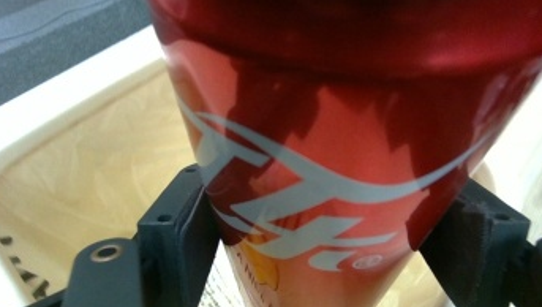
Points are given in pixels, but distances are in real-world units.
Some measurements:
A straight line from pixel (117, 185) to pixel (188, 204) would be 11.8 cm long.
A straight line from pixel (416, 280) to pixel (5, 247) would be 24.1 cm long.
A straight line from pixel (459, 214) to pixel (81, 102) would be 13.9 cm long.
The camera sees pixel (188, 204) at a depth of 8.0 cm.
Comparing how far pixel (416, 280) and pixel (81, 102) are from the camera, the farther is pixel (416, 280).
